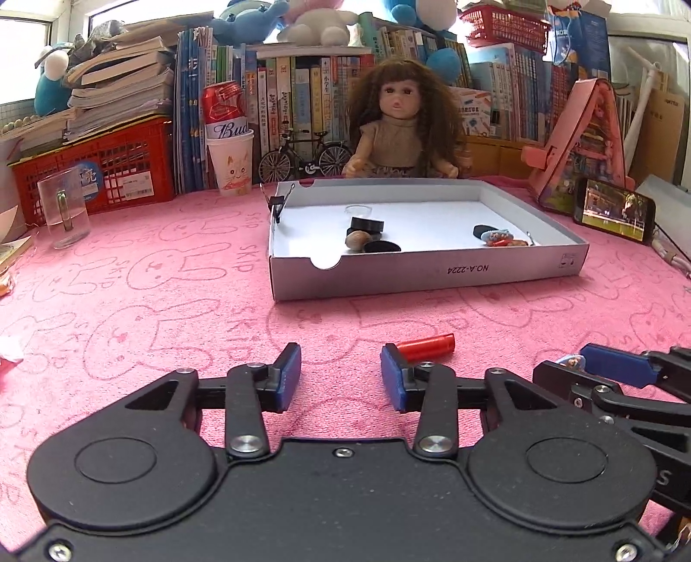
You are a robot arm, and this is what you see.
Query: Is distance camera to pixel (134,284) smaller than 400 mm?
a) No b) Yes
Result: b
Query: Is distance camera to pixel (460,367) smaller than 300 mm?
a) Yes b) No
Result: a
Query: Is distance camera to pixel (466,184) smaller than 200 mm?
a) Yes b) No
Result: b
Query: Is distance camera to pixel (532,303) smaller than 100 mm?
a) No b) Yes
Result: a
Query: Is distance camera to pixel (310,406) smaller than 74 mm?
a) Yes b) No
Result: b
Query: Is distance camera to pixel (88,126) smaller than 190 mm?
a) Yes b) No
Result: b
